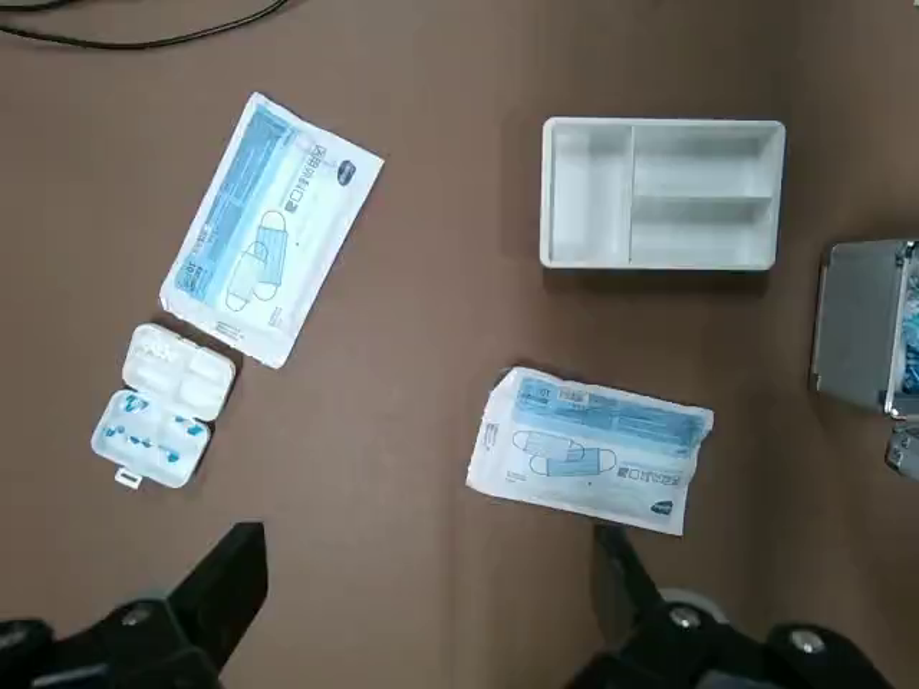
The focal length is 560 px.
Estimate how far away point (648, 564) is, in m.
0.627
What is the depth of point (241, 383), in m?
0.602
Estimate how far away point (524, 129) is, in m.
0.569
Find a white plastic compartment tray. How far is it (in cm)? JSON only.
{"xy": [662, 194], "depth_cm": 57.3}
